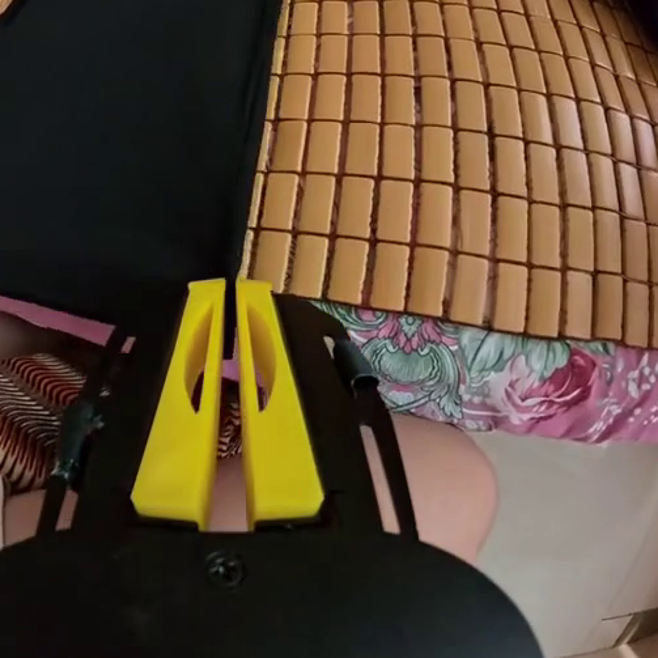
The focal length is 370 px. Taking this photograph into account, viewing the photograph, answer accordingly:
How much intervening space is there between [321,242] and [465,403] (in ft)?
0.51

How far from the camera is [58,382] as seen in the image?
403 mm

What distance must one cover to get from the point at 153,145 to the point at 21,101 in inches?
9.04

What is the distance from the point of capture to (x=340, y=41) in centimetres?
24.9

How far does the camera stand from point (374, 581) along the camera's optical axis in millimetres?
50

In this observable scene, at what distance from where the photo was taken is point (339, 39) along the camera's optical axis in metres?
0.25

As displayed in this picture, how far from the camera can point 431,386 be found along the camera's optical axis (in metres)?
0.26

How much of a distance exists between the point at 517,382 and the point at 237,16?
1.239ft

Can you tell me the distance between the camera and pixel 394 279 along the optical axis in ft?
0.81

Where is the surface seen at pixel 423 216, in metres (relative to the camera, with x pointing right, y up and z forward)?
(0.067, 0.074, 0.245)

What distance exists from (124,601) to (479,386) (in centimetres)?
25.6

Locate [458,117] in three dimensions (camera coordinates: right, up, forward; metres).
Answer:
(0.105, 0.150, 0.242)

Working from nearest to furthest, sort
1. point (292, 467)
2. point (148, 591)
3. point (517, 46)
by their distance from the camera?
point (148, 591) → point (292, 467) → point (517, 46)

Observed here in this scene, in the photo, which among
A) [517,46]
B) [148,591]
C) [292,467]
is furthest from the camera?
[517,46]

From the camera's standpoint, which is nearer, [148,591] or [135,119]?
[148,591]

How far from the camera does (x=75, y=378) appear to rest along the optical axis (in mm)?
429

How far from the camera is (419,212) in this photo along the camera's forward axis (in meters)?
0.24

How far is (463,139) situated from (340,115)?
9.3cm

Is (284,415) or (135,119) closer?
(284,415)

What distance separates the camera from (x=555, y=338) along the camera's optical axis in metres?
0.24

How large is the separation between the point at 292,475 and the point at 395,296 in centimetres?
19.2

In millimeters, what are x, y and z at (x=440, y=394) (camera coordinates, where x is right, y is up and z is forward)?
(81, -47, 264)

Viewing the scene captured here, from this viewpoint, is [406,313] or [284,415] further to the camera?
[406,313]
